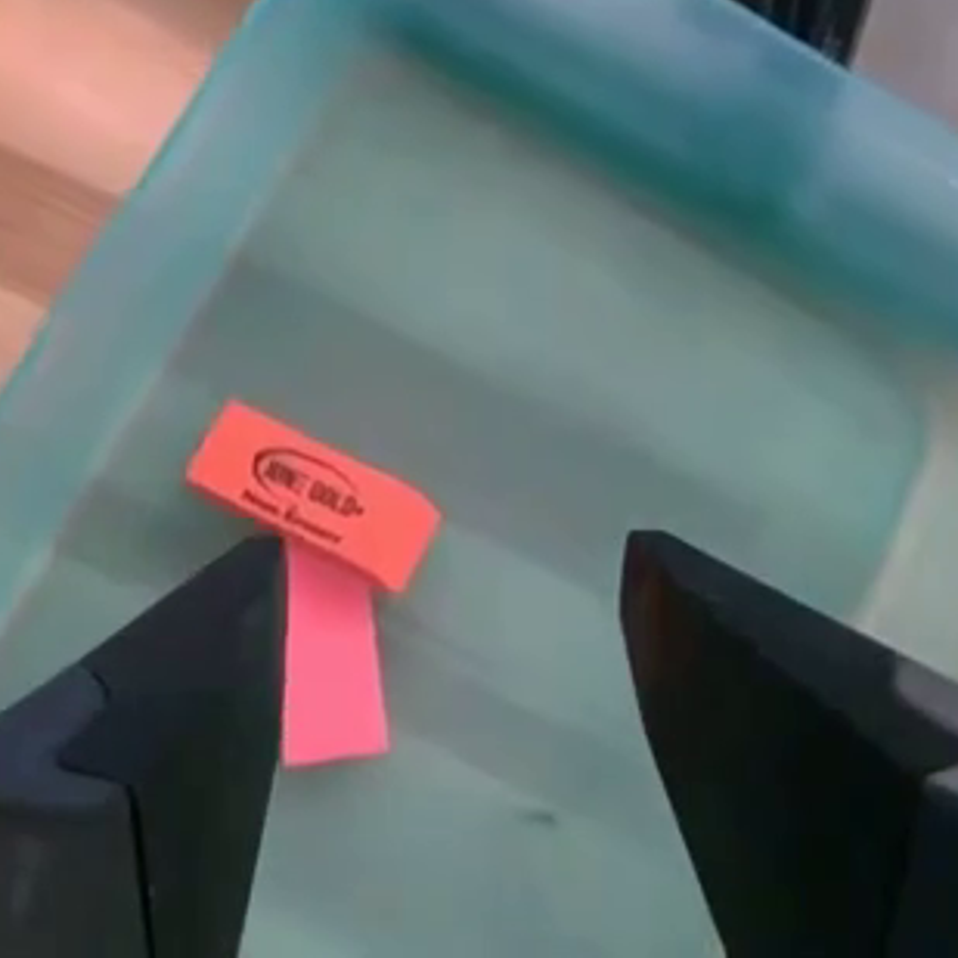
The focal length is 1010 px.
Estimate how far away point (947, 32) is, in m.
1.309
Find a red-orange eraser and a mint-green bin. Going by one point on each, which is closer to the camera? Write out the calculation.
Red-orange eraser: pixel (336, 506), depth ≈ 20.6 cm
Mint-green bin: pixel (534, 230), depth ≈ 23.6 cm
Depths: 20.6 < 23.6
Closer to the camera: red-orange eraser
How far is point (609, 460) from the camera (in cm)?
23.1
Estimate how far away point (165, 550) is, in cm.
21.3
